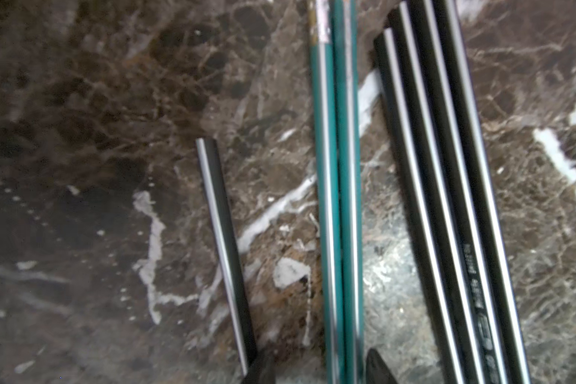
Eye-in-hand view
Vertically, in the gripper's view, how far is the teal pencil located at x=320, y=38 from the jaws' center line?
The gripper's vertical error to the teal pencil located at x=320, y=38, expressed in its own frame, is 101mm up.
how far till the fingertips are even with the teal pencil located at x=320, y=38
Only counting the approach direction, the teal pencil located at x=320, y=38 is forward of the fingertip plane by 37mm.
